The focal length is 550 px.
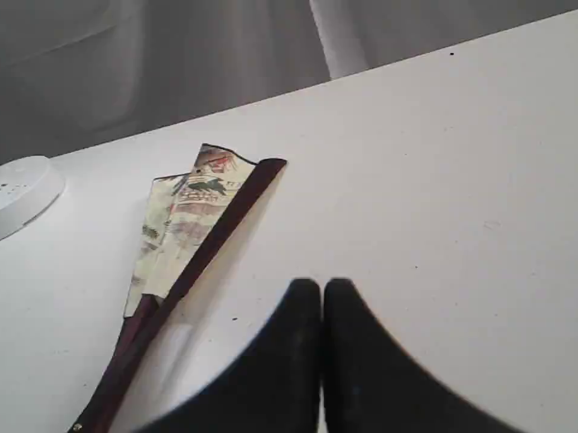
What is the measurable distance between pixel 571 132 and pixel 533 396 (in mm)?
238

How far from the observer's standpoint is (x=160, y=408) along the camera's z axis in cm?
36.1

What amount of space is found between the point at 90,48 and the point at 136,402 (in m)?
1.22

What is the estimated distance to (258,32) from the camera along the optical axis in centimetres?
107.7

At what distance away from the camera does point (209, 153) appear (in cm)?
55.1

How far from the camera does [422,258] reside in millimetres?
374

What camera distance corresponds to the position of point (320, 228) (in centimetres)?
44.2

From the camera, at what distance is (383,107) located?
563mm

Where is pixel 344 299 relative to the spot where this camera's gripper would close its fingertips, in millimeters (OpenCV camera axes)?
(4, -7, -20)

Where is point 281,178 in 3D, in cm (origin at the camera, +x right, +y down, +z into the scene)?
(-0.7, -3.6, 52.4)

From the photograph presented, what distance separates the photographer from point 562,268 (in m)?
0.33

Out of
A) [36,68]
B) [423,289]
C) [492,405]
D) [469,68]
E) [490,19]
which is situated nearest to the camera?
[492,405]

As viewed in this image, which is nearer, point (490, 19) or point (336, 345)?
point (336, 345)

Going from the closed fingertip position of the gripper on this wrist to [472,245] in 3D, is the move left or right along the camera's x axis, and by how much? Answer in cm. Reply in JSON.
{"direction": "right", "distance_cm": 11.8}

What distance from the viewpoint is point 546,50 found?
536 mm

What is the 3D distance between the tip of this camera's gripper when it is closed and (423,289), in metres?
0.25

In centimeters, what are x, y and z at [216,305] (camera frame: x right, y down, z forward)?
(-5.4, 6.7, 41.6)

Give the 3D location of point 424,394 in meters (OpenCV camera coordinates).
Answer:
(0.017, 0.023, 0.070)

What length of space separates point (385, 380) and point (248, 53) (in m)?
1.11

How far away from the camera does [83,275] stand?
51.7 cm

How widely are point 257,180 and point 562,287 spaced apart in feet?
0.97

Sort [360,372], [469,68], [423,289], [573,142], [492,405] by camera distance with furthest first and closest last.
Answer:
1. [469,68]
2. [573,142]
3. [423,289]
4. [492,405]
5. [360,372]

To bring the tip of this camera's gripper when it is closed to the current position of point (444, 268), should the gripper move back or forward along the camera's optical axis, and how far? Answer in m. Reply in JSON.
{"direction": "forward", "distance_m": 0.238}

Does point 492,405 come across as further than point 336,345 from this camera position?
Yes

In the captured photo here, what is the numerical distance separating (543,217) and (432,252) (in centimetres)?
7.8

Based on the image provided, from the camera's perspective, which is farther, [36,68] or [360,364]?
[36,68]

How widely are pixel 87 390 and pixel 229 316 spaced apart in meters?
0.11
